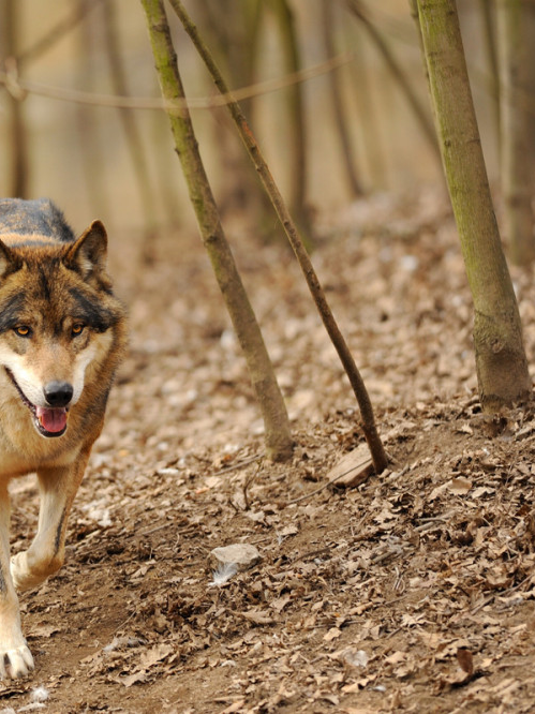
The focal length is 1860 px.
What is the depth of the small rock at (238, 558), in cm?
1021.1
